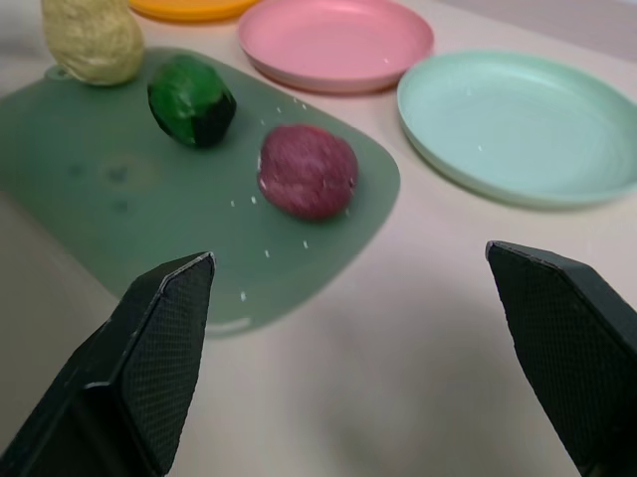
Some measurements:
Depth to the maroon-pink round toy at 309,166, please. roughly 8.7 in
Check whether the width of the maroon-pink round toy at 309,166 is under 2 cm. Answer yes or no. no
